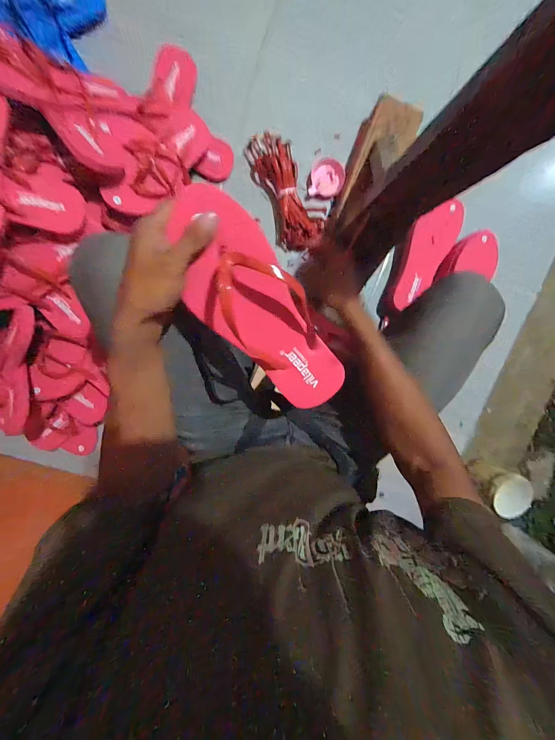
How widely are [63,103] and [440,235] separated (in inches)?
27.45

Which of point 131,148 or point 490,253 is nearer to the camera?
point 131,148

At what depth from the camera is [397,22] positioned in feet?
1.546

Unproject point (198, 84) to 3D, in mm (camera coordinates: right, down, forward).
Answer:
(-155, -555, 534)

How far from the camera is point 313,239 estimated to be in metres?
0.576

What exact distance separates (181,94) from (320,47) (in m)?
0.279

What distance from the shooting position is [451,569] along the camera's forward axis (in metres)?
0.225

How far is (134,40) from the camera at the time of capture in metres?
0.532

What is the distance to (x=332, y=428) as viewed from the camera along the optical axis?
435 millimetres

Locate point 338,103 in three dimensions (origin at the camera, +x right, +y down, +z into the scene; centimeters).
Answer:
(12.5, -54.9, 56.4)

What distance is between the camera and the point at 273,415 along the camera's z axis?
43.4cm

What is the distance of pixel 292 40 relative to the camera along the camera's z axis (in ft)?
1.711

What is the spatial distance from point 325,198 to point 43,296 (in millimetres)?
577

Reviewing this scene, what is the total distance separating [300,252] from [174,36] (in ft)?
1.538

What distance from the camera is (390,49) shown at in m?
0.495

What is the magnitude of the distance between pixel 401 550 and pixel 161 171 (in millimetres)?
650

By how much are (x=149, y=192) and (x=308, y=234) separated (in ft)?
1.012

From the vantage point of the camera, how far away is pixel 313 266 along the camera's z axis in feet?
1.945

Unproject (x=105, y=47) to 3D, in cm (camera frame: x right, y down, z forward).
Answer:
(-33.2, -62.2, 52.9)

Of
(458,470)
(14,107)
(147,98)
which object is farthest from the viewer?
(147,98)

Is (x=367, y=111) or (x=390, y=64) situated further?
(x=367, y=111)

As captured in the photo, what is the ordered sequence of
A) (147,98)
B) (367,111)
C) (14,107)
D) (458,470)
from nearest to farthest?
1. (458,470)
2. (14,107)
3. (147,98)
4. (367,111)

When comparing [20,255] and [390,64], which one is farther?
[390,64]
